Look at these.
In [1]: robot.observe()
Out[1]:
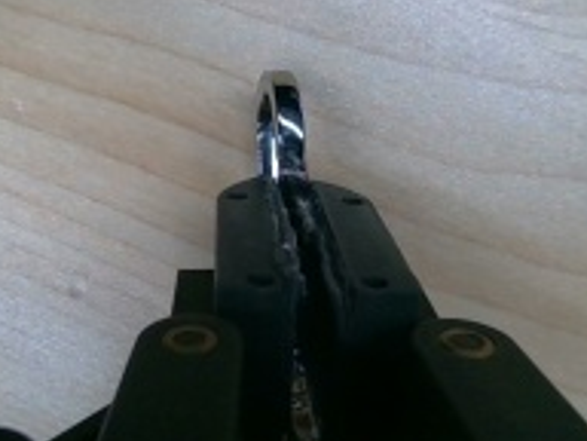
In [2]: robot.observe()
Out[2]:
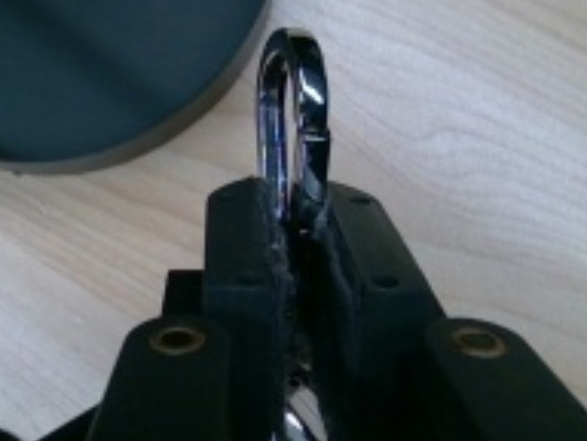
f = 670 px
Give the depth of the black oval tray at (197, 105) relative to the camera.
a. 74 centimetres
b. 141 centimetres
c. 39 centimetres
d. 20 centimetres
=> d
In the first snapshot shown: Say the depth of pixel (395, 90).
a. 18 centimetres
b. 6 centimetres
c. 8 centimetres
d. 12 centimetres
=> d
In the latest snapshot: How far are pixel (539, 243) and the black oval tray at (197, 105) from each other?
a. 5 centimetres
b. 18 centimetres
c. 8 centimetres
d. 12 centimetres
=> d
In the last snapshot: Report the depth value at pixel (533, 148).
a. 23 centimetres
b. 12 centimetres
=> a
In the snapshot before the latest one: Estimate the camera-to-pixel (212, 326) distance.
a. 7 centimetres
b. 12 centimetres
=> a
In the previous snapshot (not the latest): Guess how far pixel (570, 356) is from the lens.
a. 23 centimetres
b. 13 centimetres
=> b
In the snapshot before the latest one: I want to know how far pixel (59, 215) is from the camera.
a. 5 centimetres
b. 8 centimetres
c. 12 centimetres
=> c
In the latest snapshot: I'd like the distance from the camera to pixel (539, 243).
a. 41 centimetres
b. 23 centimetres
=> b
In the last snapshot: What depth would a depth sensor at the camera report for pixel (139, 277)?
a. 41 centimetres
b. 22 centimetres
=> b
